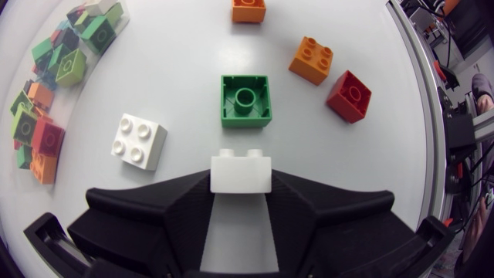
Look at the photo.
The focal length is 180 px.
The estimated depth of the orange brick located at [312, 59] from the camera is 12.9 cm.
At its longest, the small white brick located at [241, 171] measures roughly 3.2 cm.
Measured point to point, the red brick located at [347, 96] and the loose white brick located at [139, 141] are 16.1 cm apart.
